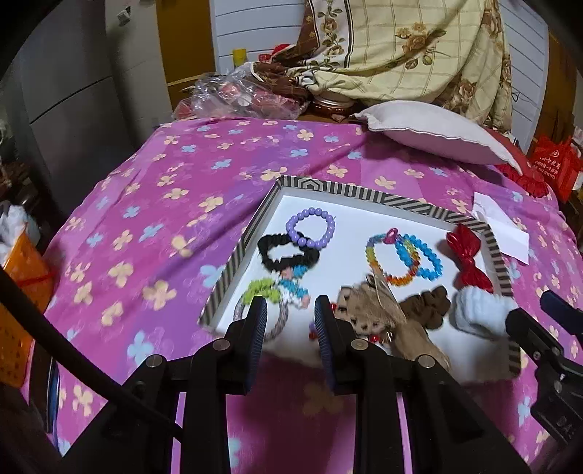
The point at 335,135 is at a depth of forty-nine centimetres.
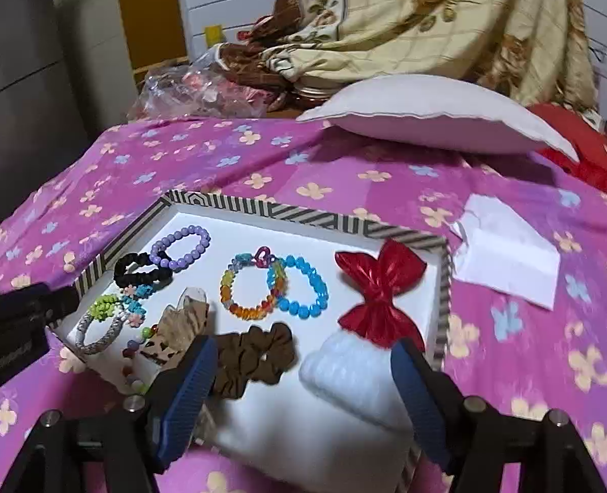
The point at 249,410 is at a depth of twenty centimetres.
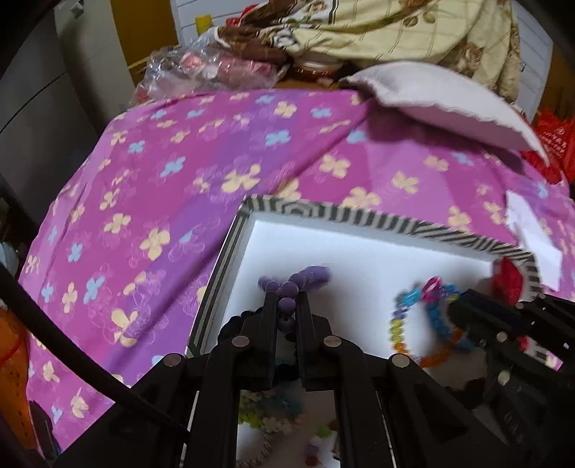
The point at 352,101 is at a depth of thirty-four centimetres.
